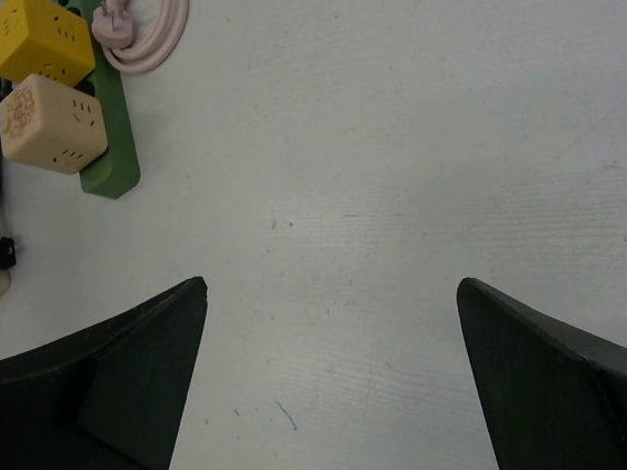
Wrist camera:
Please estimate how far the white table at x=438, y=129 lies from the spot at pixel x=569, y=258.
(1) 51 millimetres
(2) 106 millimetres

2

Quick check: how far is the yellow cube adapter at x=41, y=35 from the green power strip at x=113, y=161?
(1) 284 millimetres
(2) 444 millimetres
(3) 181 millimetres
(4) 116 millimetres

4

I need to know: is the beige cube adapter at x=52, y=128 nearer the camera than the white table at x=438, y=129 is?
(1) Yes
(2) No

2

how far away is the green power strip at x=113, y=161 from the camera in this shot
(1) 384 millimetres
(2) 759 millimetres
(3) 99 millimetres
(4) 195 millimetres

1

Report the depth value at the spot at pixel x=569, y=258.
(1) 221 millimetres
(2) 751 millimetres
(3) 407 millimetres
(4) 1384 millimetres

1

